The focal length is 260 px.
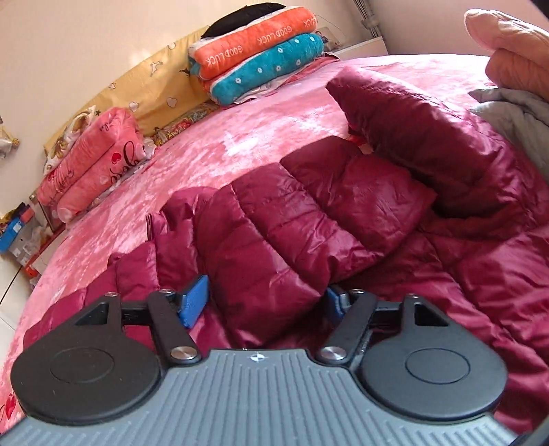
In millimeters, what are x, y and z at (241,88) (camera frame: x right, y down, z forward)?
(-104, -594, 1043)

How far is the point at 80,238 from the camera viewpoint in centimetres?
81.4

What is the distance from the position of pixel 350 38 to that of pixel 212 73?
129.7cm

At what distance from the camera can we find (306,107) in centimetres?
61.5

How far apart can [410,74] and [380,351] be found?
0.710 metres

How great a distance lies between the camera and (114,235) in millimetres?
571

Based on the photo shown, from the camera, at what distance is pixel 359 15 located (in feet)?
4.350

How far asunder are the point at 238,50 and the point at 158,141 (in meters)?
0.706

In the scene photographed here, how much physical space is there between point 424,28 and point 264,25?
1.083 metres

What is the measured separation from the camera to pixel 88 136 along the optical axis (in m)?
0.898

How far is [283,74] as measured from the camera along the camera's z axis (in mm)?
1076

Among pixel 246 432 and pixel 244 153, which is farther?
pixel 244 153

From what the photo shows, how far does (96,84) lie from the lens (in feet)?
3.925

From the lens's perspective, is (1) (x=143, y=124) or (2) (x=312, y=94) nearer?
(2) (x=312, y=94)

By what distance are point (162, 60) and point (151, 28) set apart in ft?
0.893

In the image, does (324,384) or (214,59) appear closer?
(324,384)

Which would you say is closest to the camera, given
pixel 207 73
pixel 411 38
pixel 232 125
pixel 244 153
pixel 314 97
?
pixel 244 153

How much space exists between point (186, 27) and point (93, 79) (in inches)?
27.03

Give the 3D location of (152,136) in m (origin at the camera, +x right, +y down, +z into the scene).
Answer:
(-0.677, -0.504, 1.373)

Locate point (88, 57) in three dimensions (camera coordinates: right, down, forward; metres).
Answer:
(-1.137, -1.048, 1.091)

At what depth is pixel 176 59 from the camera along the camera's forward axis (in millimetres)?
1273

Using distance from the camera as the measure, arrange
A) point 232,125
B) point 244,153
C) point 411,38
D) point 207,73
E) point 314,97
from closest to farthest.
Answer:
1. point 244,153
2. point 314,97
3. point 232,125
4. point 207,73
5. point 411,38

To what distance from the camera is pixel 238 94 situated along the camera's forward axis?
105.5 cm
